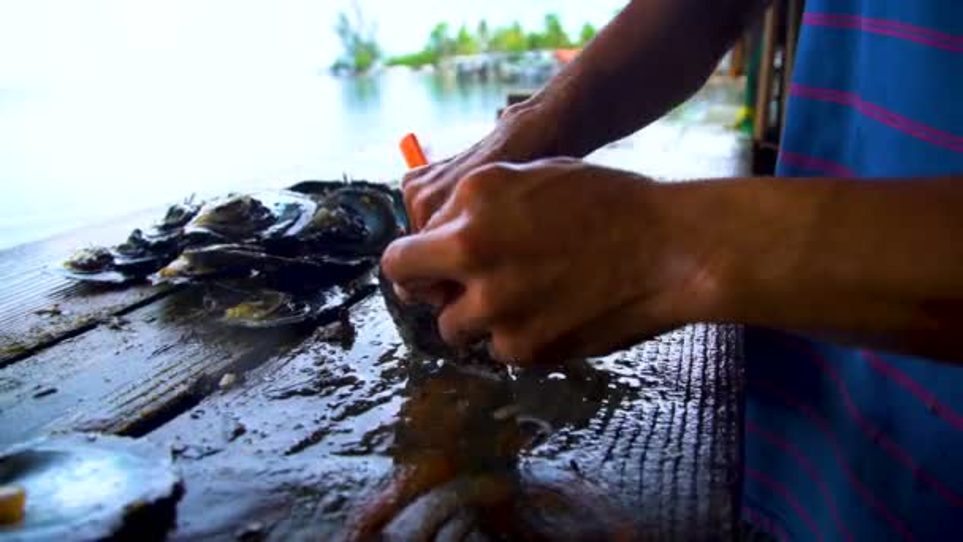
How big is the oyster near x=257, y=267 along its longest side? Measure in inches.
=> approximately 5.5 inches
What's the depth of the oyster near x=257, y=267 in this frame? Measure in inches.
=> approximately 27.9 inches
